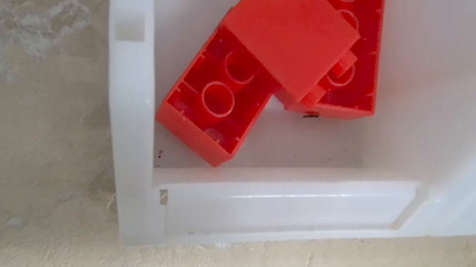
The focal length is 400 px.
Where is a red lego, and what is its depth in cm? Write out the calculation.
Location: (213, 106)
Endpoints: (186, 143), (252, 55)
Size in pixels = √((252 − 186)² + (143 − 55)²) = 110 px
Real size ≈ 3.9 cm
Distance from the camera = focal length × real size / size in pixels = 400 × 3.9 / 110 = 14.2 cm
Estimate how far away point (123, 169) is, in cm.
10.8
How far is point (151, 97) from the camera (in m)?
0.09
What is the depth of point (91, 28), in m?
0.16
